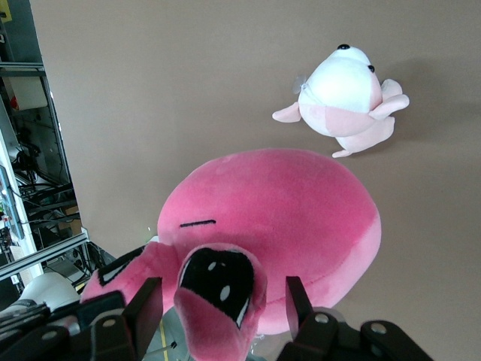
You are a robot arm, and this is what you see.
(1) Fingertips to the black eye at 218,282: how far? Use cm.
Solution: 0.5
